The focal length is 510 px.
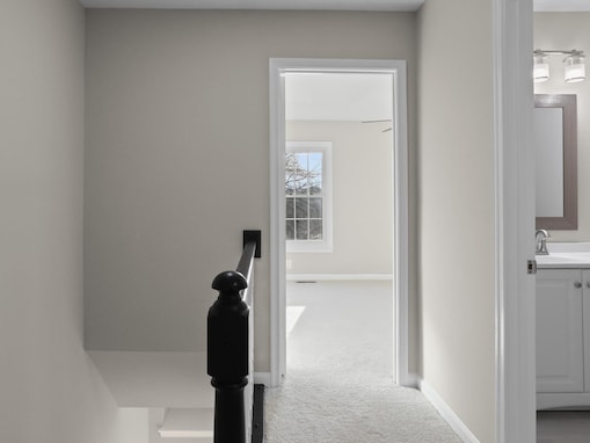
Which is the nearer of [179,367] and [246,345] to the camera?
[246,345]

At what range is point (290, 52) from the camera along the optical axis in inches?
132

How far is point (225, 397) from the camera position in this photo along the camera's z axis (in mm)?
1208

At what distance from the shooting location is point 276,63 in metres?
3.33

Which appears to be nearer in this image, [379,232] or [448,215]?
[448,215]

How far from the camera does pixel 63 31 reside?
290cm

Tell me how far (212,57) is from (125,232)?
4.21 feet

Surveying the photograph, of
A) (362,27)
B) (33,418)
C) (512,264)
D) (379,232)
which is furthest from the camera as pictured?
(379,232)

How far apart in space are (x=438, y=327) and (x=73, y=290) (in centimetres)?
222

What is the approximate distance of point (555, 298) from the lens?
290 centimetres

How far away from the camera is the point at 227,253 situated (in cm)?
338

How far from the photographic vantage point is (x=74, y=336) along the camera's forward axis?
3.16 meters

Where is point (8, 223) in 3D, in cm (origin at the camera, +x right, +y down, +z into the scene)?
(-132, 1, 229)

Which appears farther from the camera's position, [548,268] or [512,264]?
[548,268]

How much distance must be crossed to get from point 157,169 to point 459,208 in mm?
1883

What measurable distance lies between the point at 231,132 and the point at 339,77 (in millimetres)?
2147

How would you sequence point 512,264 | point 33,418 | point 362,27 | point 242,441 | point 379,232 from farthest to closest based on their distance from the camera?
point 379,232 > point 362,27 > point 33,418 > point 512,264 > point 242,441

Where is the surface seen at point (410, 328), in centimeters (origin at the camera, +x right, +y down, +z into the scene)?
(76, 71, 345)

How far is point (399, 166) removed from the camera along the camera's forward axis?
134 inches

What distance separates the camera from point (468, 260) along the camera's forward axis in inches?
101

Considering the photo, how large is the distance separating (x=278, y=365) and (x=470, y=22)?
7.46 feet

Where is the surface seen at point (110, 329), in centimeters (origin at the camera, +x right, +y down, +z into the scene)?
(-122, 72, 334)

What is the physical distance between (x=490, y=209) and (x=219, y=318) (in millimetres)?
1520
